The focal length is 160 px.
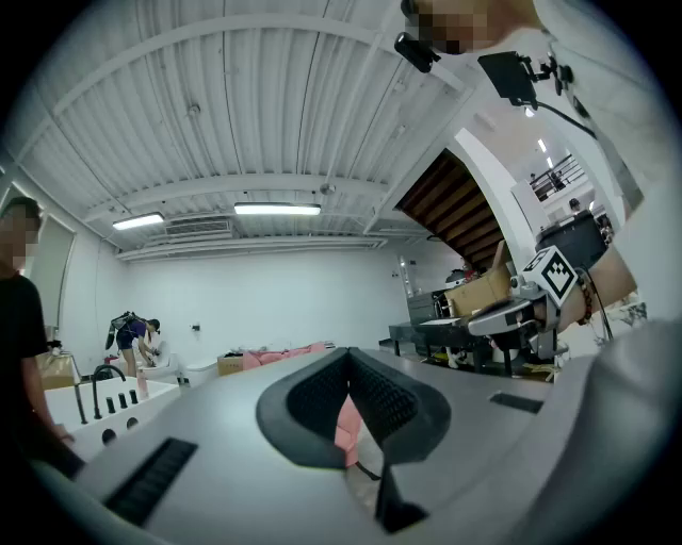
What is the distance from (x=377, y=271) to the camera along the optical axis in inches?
146.73

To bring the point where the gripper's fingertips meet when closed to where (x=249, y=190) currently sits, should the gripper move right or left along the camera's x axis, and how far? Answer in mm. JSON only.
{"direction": "left", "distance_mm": 1213}

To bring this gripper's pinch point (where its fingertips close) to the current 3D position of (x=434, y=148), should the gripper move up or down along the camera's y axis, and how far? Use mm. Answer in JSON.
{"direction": "up", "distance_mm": 1480}

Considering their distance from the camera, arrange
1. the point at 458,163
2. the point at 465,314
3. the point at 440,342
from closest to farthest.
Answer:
1. the point at 440,342
2. the point at 465,314
3. the point at 458,163

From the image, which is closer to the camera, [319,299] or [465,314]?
[465,314]

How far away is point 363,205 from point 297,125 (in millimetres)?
1759

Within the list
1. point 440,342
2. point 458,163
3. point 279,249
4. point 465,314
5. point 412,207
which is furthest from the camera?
point 279,249

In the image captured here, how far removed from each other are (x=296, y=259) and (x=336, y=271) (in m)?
0.88

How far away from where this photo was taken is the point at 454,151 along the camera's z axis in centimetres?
139.6

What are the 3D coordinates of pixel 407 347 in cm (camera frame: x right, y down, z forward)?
(119.1, 143.8, 271.7)

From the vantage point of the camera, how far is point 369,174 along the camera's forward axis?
6.983 feet

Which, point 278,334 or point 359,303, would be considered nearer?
point 278,334

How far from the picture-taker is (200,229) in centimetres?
217.2

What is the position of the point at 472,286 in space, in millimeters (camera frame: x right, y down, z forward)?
(1110, 141, 1168)

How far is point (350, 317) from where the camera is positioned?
125.93 inches

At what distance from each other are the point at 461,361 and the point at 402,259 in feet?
9.96

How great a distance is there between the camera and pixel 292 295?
303.1 cm

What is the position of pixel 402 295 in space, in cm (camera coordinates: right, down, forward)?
(141.0, 59.8, 371.8)

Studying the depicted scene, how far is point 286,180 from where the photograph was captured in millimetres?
1868

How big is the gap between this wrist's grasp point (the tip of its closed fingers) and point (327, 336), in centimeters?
311.1

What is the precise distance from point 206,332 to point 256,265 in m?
1.62

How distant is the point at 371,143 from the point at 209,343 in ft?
13.28

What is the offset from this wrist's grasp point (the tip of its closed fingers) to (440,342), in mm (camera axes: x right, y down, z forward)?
(689, 463, 890)

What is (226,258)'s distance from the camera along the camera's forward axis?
112.94 inches

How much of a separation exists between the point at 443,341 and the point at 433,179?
2.18m

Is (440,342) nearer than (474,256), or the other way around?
(440,342)

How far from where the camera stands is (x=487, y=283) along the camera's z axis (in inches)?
40.43
